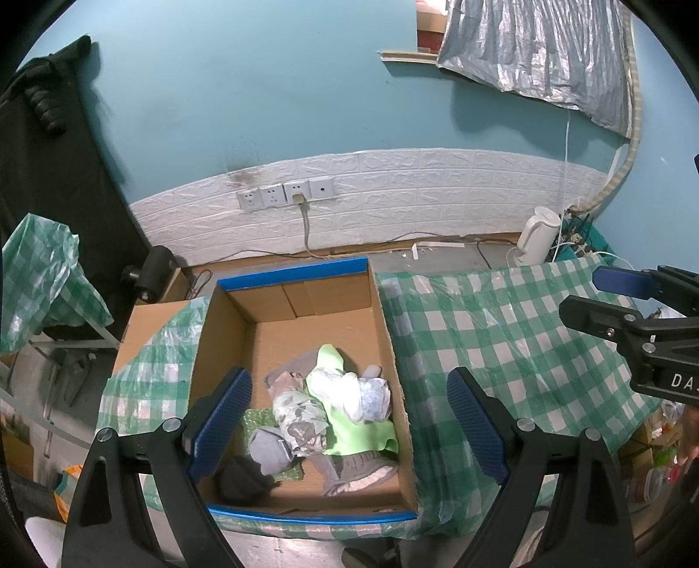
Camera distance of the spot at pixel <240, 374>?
about 104mm

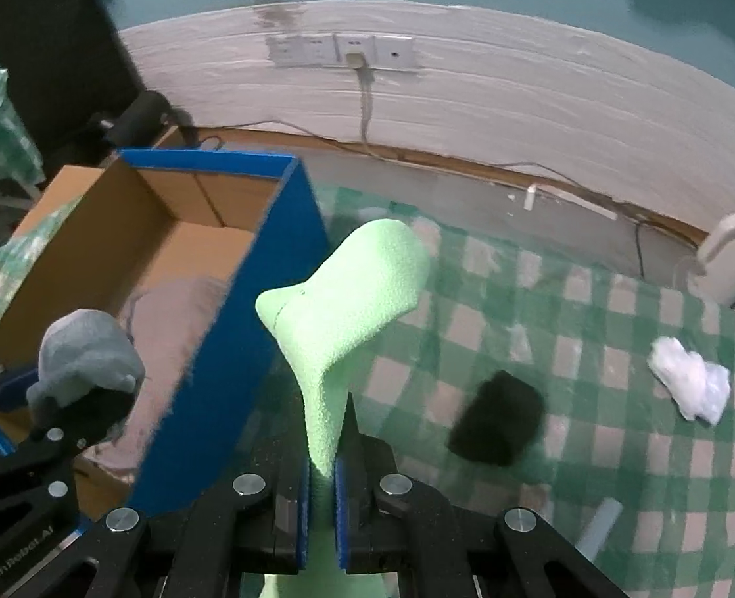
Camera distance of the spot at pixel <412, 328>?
about 334mm

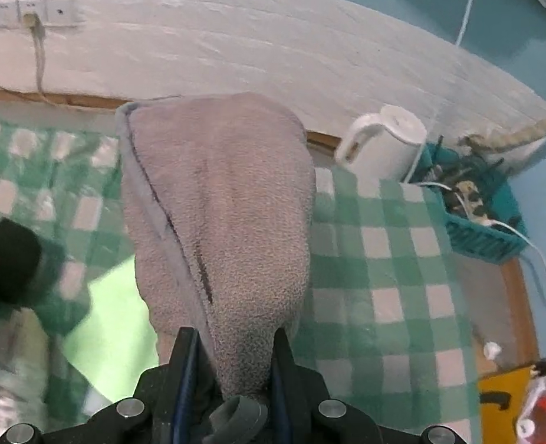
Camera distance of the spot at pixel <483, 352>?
about 777mm

